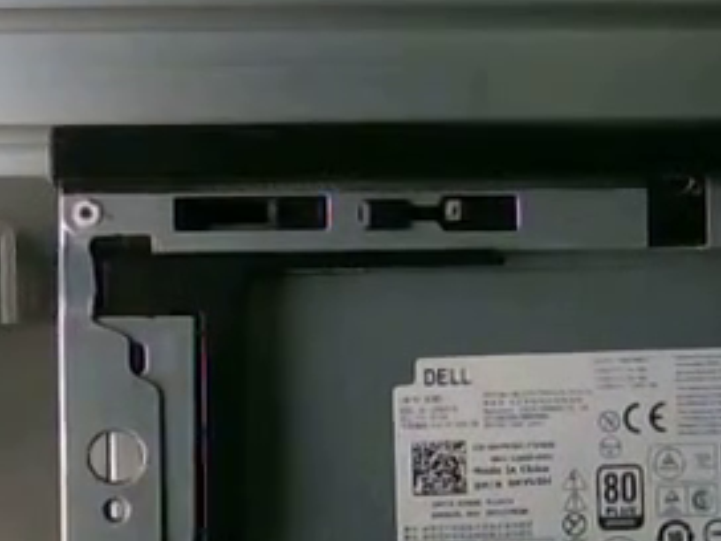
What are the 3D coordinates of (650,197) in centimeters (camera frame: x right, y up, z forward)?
(5.1, 1.3, 19.7)

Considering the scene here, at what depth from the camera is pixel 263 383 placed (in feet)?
0.63

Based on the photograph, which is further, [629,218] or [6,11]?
[6,11]

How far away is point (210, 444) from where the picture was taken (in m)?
0.18

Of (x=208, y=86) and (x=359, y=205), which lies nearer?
(x=359, y=205)

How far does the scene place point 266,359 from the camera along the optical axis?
0.19 meters

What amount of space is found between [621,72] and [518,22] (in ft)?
0.13

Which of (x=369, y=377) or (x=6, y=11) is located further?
(x=6, y=11)

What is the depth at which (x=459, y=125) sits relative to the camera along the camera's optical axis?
189 millimetres

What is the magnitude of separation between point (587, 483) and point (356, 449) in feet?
0.14

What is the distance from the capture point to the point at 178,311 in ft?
0.59

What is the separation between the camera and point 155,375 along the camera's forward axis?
176mm

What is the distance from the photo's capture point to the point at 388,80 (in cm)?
36.4

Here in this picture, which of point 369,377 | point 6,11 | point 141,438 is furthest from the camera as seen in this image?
point 6,11

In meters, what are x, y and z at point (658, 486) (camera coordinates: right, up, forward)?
(0.055, -0.041, 0.205)

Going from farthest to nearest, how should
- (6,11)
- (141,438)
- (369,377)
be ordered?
(6,11) → (369,377) → (141,438)

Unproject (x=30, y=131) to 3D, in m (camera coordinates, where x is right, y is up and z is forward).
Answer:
(-0.110, 0.047, 0.342)

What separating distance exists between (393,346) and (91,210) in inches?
2.39

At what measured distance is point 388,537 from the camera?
0.640 feet

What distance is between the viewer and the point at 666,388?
0.21 meters

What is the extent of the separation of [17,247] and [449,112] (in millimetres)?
153
